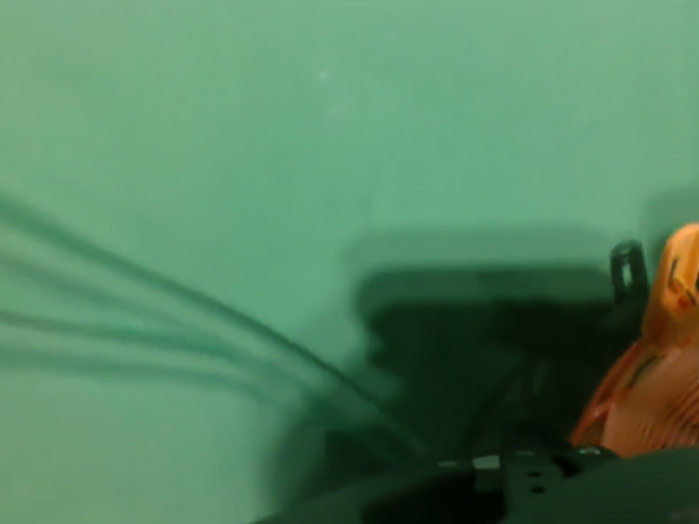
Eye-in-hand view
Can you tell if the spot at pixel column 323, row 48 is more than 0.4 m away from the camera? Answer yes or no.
No
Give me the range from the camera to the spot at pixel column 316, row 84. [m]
Roughly 0.270 m
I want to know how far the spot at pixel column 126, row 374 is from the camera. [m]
Roughly 0.280 m
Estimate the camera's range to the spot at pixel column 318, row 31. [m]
Roughly 0.268 m
